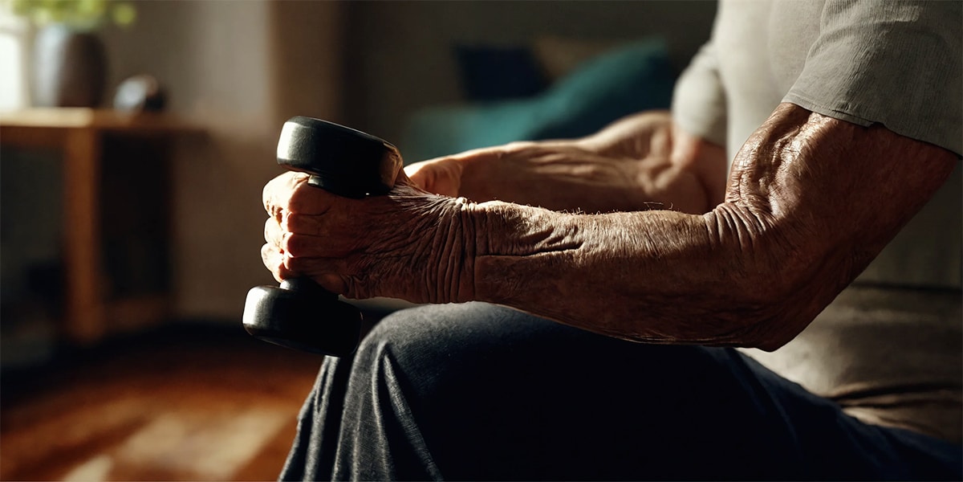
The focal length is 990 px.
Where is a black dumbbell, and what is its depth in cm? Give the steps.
Position in the image: (340, 177)
Edge pixels: (298, 349), (343, 127)
Apparent size = sqrt((343 - 298)^2 + (349 - 127)^2) = 227 px
Physical size: about 16.4 cm
Distance = focal length * physical size / apparent size = 990 * 16.4 / 227 = 71.5 cm
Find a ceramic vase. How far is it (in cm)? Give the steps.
Position in the image: (67, 67)
Edge pixels: (62, 25), (74, 106)
Apparent size = sqrt((74 - 62)^2 + (106 - 25)^2) = 82 px
Physical size: about 20.4 cm
Distance = focal length * physical size / apparent size = 990 * 20.4 / 82 = 246.3 cm
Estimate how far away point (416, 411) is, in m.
0.801
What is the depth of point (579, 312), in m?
0.717
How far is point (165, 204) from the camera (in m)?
2.677
